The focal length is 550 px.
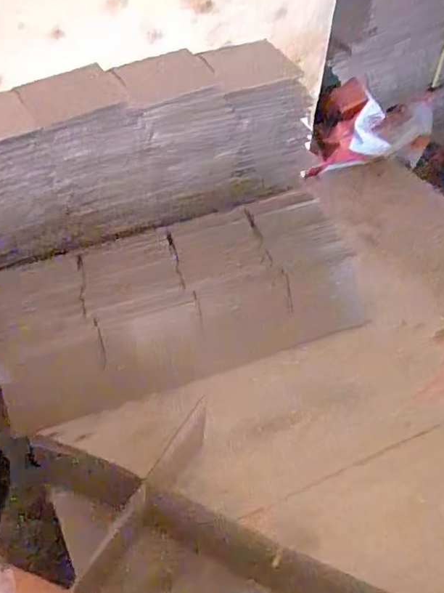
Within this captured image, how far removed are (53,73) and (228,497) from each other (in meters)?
0.549

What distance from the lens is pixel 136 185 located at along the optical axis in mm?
766

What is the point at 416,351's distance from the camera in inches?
31.36

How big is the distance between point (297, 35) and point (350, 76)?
20.3cm

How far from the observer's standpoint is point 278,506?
0.628 meters

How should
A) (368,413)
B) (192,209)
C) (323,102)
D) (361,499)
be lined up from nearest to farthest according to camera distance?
(361,499), (368,413), (192,209), (323,102)

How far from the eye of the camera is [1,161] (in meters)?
0.617

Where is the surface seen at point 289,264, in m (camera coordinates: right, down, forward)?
(0.092, -0.045, 0.790)

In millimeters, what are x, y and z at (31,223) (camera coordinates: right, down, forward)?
(-251, -96, 700)

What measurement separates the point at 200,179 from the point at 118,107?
0.621ft

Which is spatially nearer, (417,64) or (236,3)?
(236,3)

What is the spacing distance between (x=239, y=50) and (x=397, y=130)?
431 mm

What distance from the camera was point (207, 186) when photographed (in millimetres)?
822

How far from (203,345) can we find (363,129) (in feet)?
1.740

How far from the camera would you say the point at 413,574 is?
1.983 feet

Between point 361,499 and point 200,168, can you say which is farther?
point 200,168

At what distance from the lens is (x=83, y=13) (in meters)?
0.633

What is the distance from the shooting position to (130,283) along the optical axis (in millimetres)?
726

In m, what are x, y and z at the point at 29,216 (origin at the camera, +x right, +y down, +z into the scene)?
(-0.252, -0.104, 0.692)

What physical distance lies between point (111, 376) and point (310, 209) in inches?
15.12

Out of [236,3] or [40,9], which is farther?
[236,3]

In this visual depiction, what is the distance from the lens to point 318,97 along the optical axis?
0.955m

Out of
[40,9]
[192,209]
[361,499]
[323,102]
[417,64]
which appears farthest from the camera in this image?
[417,64]
